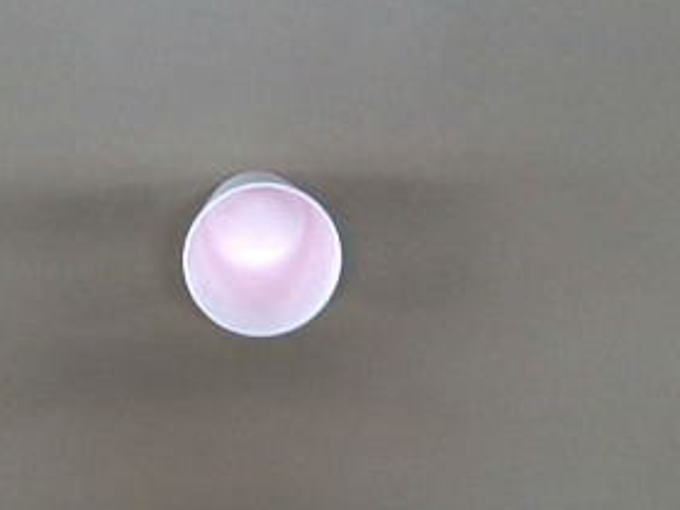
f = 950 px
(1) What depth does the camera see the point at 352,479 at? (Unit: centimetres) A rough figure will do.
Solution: around 59 centimetres
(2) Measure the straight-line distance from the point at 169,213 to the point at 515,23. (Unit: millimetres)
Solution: around 214 millimetres
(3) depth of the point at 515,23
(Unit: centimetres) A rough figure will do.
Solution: around 52 centimetres
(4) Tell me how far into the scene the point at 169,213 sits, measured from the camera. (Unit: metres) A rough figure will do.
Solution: around 0.52 metres
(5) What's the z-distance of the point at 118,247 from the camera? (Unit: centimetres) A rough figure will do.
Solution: around 52 centimetres
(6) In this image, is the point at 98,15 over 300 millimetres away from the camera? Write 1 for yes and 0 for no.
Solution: 1
